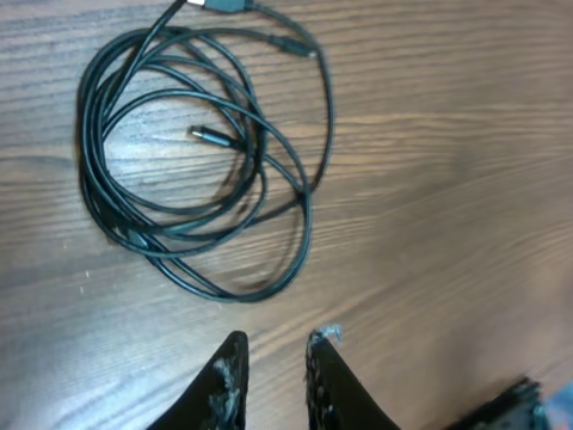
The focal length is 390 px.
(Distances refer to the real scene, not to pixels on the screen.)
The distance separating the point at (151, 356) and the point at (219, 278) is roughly 7.4 cm.
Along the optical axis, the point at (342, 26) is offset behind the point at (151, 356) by 5.0 cm.
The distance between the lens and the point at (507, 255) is 48.2 cm.
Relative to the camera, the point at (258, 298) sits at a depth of 31.3 cm.
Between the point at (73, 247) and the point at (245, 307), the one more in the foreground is the point at (73, 247).
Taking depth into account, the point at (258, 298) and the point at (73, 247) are 14.0 cm apart.
